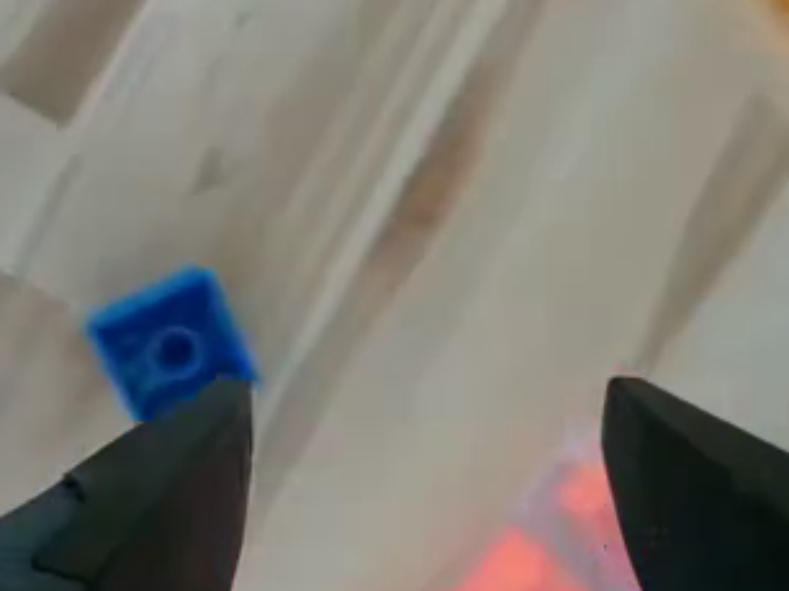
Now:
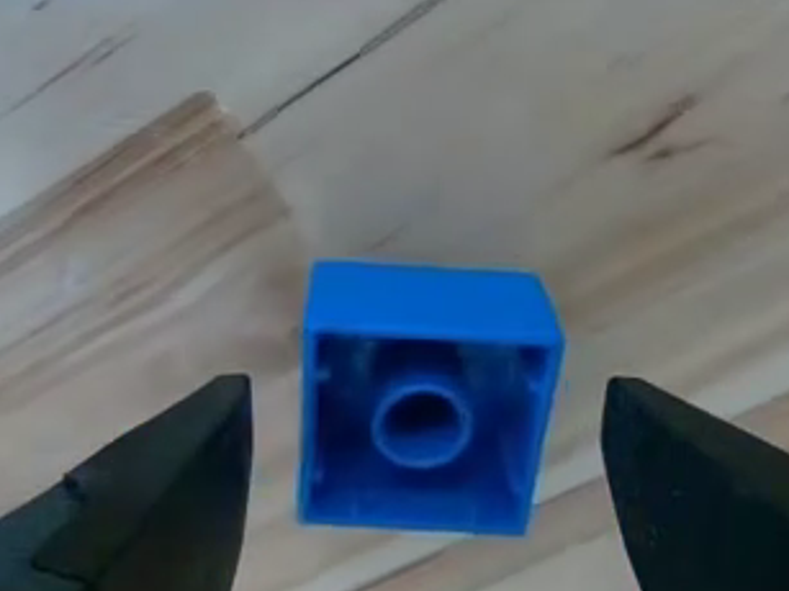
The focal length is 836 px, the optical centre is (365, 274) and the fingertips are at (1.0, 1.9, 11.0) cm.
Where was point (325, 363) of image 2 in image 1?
[111, 348]
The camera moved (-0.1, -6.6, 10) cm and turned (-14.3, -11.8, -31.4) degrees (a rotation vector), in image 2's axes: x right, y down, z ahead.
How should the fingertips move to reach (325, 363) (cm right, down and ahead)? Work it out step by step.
Match in image 1: (111, 348)
Lens distortion: small
With the camera's turn undone = (111, 348) rotated by (14.3, 11.8, 31.4) degrees = (334, 52)
Shift in y = 52 − 363 = -311 px
Pixels from centre = 52 − 274 = -222 px
Depth = (focal length × move down − pixels from centre × move ahead) / shift = (836 × (-6.6) − (-222) × 10) / (-311) = (-5517.6 − (-2220)) / (-311) = -3297.6 / (-311) = 10.6 cm
Right of the camera = (x − centre x) × depth / focal length = (325 − 365) × 10.6 / 836 = -0.5 cm
Down from the camera = (y − centre y) × depth / focal length = (363 − 274) × 10.6 / 836 = 1.1 cm
From the fingertips = (right, down, depth) − fingertips = (-0.5, 1.1, 10.6) − (1.0, 1.9, 11.0) = (-1.5, -0.8, -0.4) cm
Between the fingers? yes
